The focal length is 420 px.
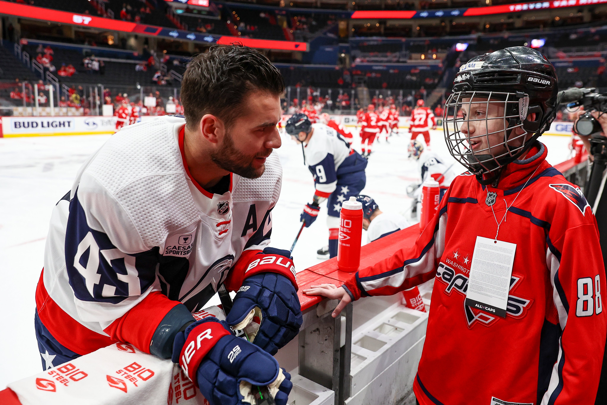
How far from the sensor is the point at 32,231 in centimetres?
420

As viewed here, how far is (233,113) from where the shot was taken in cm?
102

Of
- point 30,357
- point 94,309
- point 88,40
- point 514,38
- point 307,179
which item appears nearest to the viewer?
point 94,309

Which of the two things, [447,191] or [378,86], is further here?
[378,86]

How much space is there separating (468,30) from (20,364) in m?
35.0

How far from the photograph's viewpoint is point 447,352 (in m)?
1.24

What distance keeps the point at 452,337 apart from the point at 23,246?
3856 millimetres

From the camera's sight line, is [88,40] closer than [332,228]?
No

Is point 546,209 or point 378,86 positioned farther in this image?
point 378,86

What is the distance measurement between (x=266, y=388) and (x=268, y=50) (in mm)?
31234

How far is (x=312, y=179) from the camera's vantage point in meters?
7.31

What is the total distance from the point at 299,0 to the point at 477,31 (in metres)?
13.6

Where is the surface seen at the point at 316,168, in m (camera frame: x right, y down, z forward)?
(0.12, -0.30, 3.74)

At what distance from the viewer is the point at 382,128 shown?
13.4 m

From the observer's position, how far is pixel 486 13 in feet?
95.6

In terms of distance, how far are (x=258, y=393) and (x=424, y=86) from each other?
29.9m

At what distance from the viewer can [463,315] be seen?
3.96 feet

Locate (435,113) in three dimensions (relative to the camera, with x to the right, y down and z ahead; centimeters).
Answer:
(749, -507, 2406)

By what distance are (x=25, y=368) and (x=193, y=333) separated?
178cm

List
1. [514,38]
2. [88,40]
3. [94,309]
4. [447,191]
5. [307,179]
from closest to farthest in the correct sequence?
[94,309] → [447,191] → [307,179] → [88,40] → [514,38]

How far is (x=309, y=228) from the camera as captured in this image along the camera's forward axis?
182 inches

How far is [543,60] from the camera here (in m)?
1.13

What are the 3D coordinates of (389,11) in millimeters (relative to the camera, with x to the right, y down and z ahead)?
(6407, -14241, 31625)
